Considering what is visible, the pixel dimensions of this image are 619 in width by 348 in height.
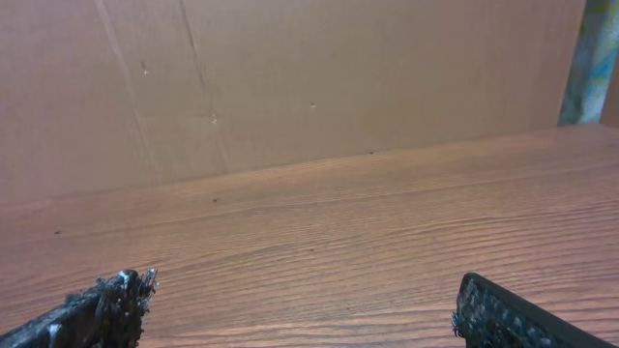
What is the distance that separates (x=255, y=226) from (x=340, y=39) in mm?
349

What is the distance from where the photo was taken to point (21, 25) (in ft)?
1.740

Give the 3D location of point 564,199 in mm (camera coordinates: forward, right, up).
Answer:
(404, 335, -35)

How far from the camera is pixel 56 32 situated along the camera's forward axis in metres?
0.535

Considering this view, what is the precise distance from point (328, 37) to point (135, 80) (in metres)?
0.358

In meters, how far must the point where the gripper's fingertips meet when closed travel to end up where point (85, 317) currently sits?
0.055

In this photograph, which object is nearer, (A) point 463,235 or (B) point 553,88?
(A) point 463,235

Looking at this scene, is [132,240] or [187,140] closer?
[132,240]

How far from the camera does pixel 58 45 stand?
54.4cm

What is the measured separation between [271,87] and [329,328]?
427 mm

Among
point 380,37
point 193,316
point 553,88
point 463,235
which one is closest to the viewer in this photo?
point 193,316

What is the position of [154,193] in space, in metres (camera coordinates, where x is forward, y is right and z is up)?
(0.610, -0.297, -0.042)

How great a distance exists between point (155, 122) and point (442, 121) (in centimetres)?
55.7

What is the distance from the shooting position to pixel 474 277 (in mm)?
90

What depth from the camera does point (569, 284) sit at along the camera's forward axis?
291 mm

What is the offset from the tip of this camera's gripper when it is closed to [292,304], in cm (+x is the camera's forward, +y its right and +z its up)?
(22.4, -1.4, -10.0)

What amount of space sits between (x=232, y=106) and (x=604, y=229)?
0.564m

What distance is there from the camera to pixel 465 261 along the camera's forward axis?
0.336m

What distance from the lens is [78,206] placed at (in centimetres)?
61.2

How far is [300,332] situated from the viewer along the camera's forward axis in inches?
11.41

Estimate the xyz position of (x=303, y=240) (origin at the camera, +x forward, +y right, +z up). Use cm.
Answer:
(41.1, -0.5, -8.9)

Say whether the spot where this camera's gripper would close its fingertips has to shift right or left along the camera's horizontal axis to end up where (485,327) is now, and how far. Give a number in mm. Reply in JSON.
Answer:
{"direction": "right", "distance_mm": 48}

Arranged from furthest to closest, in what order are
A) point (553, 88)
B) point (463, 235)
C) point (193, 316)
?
point (553, 88), point (463, 235), point (193, 316)

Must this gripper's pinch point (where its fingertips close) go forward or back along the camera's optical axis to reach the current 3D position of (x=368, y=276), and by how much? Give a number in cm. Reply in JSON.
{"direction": "forward", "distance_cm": 24.2}

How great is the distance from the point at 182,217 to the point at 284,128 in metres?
0.247

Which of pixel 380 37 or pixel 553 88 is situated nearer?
pixel 380 37

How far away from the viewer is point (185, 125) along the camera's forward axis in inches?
23.91
